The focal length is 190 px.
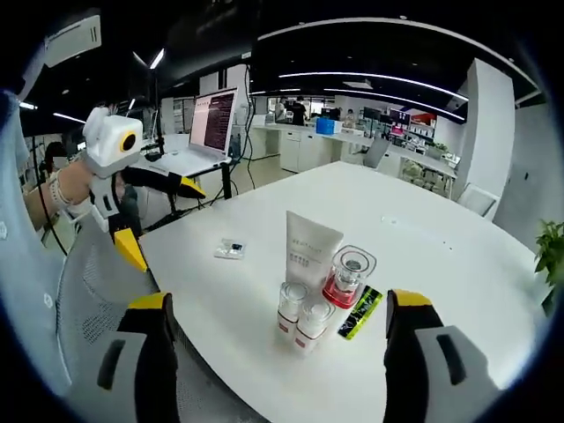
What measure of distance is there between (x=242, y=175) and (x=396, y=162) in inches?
91.11

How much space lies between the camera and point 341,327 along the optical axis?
0.782 ft

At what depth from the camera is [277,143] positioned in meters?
3.924

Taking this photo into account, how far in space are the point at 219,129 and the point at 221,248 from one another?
0.390 m

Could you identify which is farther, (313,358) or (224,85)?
(224,85)

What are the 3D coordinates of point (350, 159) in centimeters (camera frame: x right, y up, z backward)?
(129.2, 94.2, -315.2)

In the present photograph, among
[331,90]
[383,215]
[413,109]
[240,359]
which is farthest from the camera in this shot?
[331,90]

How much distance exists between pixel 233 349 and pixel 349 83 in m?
5.996

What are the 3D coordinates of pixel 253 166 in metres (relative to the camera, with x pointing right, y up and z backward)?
(-0.505, 0.845, -3.456)

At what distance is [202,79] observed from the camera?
3.528 m

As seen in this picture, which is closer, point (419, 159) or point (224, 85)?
point (224, 85)

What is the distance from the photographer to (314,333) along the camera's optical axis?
158 millimetres

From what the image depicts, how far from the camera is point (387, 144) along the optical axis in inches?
66.42

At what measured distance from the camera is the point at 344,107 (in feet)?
15.475

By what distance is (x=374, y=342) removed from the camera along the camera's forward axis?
0.205 m

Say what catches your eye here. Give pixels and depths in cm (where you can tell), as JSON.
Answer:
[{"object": "tall white tube", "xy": [310, 251], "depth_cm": 17.6}, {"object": "small clear packet", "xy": [230, 249]}, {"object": "red collar", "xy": [345, 277], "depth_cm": 15.4}, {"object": "laptop", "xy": [207, 124], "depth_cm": 60.5}]

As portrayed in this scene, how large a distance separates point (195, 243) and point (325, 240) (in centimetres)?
34.9

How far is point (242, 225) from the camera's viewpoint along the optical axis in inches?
19.14
